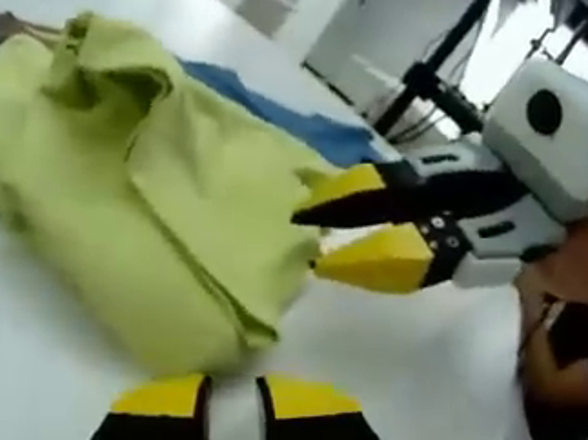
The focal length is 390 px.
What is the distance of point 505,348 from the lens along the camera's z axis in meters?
0.318

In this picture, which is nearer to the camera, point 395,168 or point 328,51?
point 395,168

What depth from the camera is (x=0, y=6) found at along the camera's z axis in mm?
212

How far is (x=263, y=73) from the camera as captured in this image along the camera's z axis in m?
0.460

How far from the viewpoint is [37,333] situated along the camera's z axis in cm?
9.3

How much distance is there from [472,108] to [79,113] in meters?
0.639

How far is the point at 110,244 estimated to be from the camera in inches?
4.31

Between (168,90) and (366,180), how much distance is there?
0.103 metres

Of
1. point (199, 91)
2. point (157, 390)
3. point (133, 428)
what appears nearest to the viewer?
point (133, 428)

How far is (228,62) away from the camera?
414 mm

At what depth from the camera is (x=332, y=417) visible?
0.281 ft

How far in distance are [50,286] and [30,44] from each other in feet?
0.592

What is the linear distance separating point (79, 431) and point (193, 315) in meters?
0.050

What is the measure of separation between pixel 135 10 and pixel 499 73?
4450 millimetres

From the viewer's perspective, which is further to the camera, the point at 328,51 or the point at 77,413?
the point at 328,51

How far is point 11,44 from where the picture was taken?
0.175m

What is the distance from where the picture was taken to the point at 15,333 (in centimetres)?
8.9

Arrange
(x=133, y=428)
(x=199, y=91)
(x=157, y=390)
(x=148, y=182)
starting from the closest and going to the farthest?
(x=133, y=428) < (x=157, y=390) < (x=148, y=182) < (x=199, y=91)

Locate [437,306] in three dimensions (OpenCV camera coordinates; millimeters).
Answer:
(112, 66, 280)

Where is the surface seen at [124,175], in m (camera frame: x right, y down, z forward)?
(-0.060, -0.016, 0.128)

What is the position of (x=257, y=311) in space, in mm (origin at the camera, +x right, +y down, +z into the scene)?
(-12, 31, 129)

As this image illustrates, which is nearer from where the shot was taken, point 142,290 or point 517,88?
point 142,290
